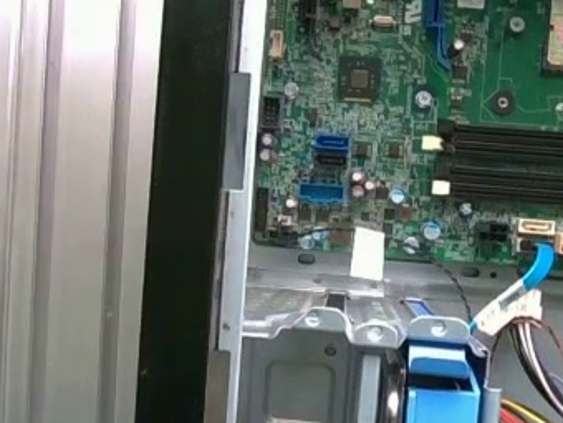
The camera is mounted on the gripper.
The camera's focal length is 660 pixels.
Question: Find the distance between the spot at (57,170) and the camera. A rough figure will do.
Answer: 371 mm

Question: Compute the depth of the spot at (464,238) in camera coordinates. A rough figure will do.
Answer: 329 mm

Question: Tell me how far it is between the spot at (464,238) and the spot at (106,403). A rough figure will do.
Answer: 215 mm

